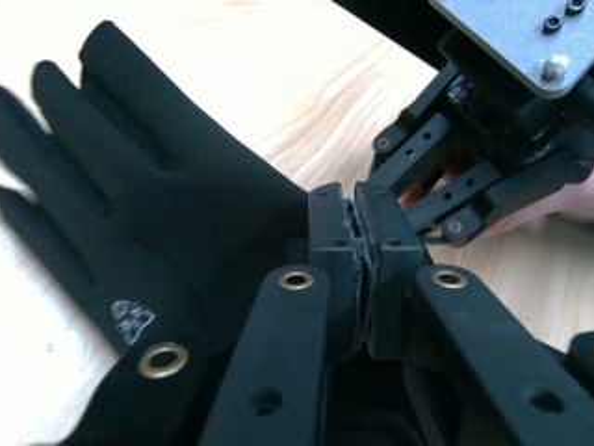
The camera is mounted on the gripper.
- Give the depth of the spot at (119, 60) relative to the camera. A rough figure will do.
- Close to 0.22 m.
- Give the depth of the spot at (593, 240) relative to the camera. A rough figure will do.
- Close to 0.29 m.
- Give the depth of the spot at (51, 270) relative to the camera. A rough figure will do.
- Close to 0.17 m.
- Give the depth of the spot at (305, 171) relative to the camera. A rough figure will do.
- Close to 0.24 m.
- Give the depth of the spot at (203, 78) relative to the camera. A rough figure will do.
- Close to 0.26 m.
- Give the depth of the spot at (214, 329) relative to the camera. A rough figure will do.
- Close to 0.18 m.
